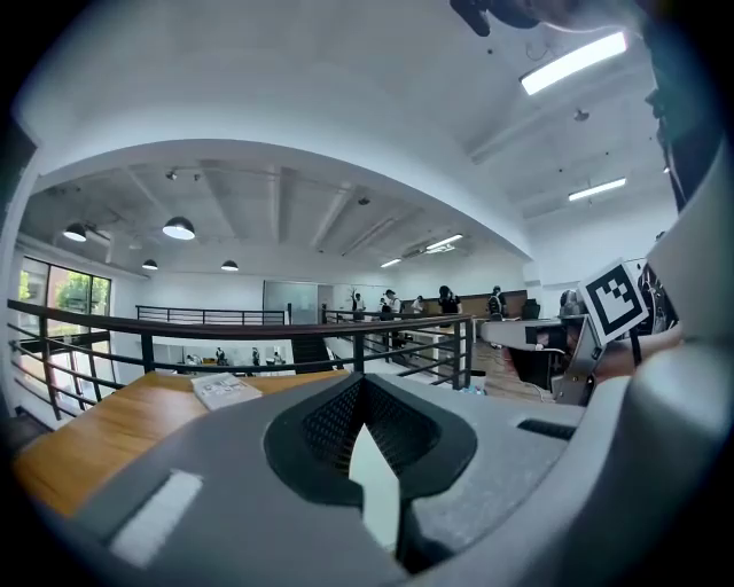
the spot at pixel column 515, row 297 distance from lens: 12.6 ft.
the spot at pixel column 345, row 343 depth estimate: 15.8 ft.
the spot at pixel column 505, row 174 distance to camera: 7.8 ft.
the spot at pixel column 471, row 211-the spot at pixel column 474, row 166 closer to camera: The spot at pixel column 471, row 211.
viewer distance to the spot at pixel column 497, row 374: 7.2 ft.
distance from the spot at pixel column 505, row 174 to the spot at pixel column 515, row 297: 10.5 ft.
the spot at pixel column 506, row 175 camera distance: 7.8 ft.
